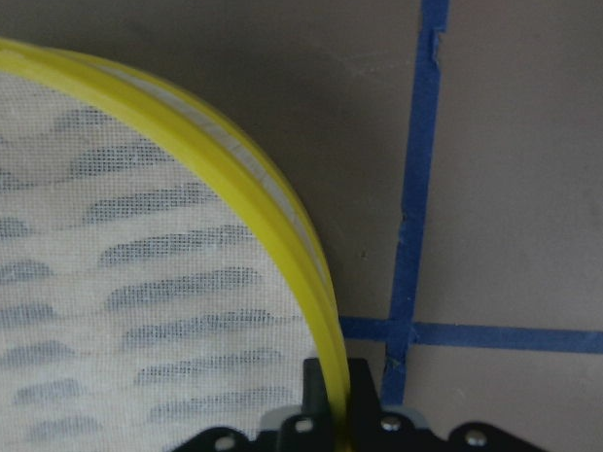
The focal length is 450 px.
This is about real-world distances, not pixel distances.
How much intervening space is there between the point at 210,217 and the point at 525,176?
0.120m

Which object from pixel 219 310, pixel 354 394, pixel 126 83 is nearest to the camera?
pixel 126 83

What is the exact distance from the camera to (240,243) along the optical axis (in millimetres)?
155

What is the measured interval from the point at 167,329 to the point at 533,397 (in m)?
0.156

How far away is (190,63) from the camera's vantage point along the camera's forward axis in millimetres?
167

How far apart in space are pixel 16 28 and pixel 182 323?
0.126 metres

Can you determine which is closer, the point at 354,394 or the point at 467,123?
the point at 354,394

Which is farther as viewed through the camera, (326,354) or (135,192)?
(135,192)

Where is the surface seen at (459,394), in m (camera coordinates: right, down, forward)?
(0.068, 0.073, 0.195)

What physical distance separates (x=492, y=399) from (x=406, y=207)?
9.4 cm

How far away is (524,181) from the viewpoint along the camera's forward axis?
17.3 cm

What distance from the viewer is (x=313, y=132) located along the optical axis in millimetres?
171

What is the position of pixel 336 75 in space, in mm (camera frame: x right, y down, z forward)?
(13, -56, 166)

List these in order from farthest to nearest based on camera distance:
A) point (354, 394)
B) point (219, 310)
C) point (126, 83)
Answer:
point (219, 310) > point (354, 394) > point (126, 83)

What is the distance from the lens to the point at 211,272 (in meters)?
0.160

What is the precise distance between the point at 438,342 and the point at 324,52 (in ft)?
0.412

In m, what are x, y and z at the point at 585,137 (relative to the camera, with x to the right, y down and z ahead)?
(0.107, -0.034, 0.168)

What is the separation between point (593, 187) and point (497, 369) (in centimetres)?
8.4

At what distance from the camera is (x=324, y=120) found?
170 millimetres

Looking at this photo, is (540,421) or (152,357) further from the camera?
(540,421)

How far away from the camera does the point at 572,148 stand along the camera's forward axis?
0.169 meters

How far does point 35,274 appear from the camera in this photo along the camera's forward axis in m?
0.162

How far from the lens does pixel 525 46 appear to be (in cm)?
16.2
